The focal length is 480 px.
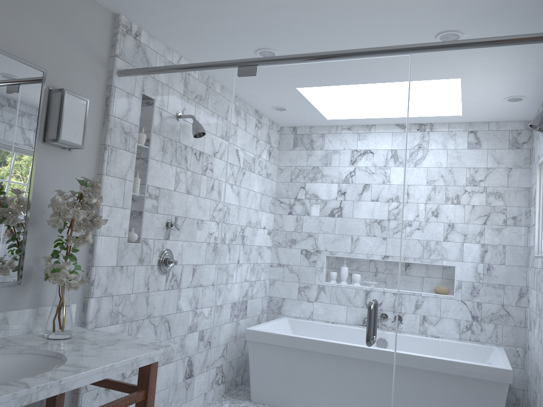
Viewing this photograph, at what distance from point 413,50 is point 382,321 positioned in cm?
410

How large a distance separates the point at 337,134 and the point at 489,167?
2.15 metres

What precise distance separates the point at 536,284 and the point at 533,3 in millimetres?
4044

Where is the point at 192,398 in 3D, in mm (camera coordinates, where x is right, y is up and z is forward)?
(-811, -2011, 4896)

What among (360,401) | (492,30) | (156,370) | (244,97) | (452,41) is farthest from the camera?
(244,97)

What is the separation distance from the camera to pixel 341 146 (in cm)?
702

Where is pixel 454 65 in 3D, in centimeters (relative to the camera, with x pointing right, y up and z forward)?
(234, 177, 608)

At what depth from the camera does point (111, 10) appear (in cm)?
256

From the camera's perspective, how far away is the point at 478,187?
6.31 m

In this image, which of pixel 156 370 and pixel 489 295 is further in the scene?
pixel 489 295

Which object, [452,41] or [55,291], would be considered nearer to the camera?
[452,41]

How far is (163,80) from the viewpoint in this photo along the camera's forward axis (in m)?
6.58

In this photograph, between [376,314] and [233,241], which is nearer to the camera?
[376,314]

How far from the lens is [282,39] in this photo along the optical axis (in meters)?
2.76

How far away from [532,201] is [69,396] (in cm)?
576

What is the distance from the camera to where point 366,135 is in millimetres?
7008

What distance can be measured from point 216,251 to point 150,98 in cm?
234

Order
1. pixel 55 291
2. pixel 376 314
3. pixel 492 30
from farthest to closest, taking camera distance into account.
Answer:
pixel 376 314 > pixel 492 30 > pixel 55 291

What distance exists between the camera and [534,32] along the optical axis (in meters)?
2.44

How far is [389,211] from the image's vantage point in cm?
634

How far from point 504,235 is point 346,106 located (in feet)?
9.30

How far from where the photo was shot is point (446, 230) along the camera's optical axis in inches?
240

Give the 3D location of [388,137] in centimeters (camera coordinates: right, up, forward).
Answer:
(171, 95, 691)
